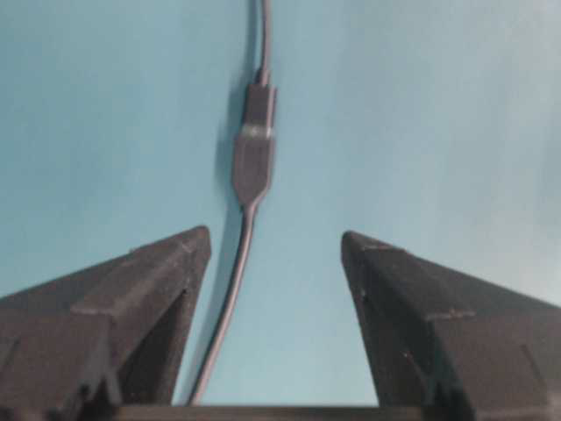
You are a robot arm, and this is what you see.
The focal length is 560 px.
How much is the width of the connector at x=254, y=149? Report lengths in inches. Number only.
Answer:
0.7
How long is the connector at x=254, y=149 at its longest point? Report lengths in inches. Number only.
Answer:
2.1
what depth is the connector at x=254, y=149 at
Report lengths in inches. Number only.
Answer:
9.8
